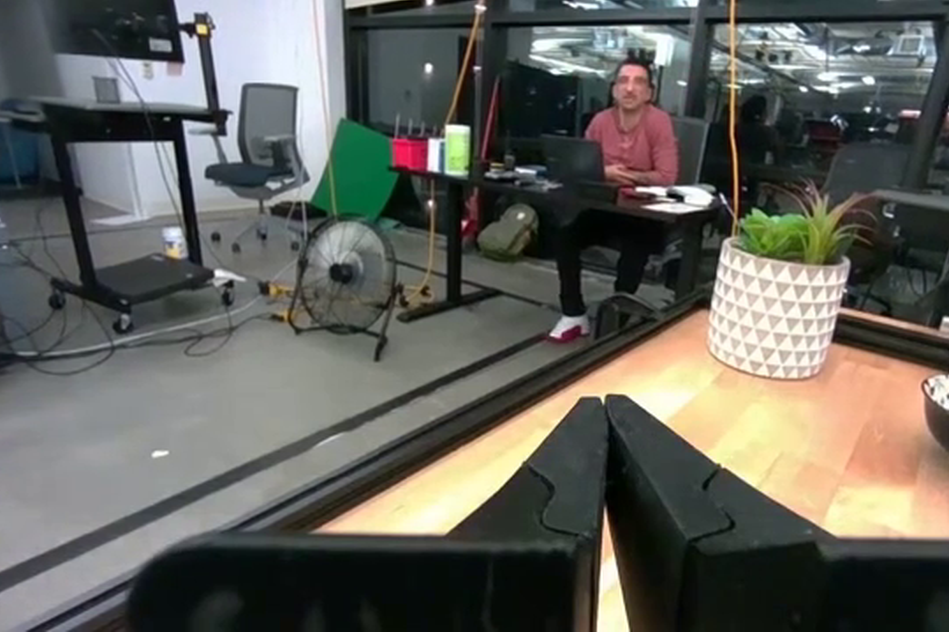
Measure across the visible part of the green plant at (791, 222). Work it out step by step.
Physical size ≈ 11.6 cm
Opposite edges: (745, 216), (858, 232)
Size in pixels = √((858 - 745)² + (232 - 216)²) = 114 px
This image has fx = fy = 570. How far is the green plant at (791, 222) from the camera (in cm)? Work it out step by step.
Distance from the camera = focal length × physical size / size in pixels = 570 × 11.6 / 114 = 58.0 cm
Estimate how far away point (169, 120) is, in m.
2.47
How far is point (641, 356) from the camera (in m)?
0.64
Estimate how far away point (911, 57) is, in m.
2.84
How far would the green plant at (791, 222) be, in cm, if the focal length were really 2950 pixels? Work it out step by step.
Distance from the camera = focal length × physical size / size in pixels = 2950 × 11.6 / 114 = 300.2 cm
